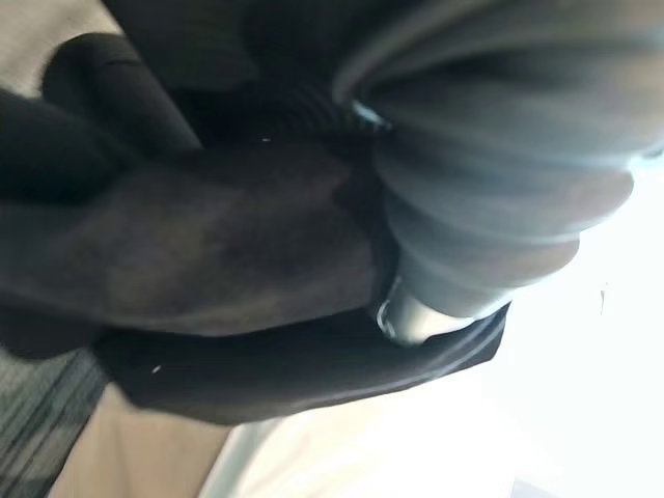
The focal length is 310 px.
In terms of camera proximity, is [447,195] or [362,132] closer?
[447,195]

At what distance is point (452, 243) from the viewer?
7.1 centimetres

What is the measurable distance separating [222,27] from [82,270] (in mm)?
73

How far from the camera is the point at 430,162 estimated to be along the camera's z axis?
6.2 centimetres

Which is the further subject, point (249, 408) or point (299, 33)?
point (249, 408)

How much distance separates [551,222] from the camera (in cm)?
6.1

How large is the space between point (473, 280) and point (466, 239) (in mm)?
13

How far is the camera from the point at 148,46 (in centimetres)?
9.4

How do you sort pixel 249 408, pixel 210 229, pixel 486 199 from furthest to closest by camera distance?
pixel 249 408 → pixel 210 229 → pixel 486 199

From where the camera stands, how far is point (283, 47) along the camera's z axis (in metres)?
0.081

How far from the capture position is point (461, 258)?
73 mm

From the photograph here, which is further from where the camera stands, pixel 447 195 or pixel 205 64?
pixel 205 64

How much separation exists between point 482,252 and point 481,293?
1.2cm

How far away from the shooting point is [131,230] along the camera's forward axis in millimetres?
79

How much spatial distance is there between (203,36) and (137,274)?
67 mm

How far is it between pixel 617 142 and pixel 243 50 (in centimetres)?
8.9

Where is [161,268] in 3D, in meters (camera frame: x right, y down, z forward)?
(-0.046, 0.002, 0.081)

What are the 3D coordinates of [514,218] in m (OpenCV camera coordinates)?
(0.034, -0.008, 0.062)

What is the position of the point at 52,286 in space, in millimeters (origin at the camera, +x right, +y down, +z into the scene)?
(-72, 7, 78)

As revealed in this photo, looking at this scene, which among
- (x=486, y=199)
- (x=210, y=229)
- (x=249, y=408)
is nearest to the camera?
(x=486, y=199)

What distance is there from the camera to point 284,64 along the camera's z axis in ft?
0.281

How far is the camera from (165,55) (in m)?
0.095

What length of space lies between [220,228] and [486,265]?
66mm
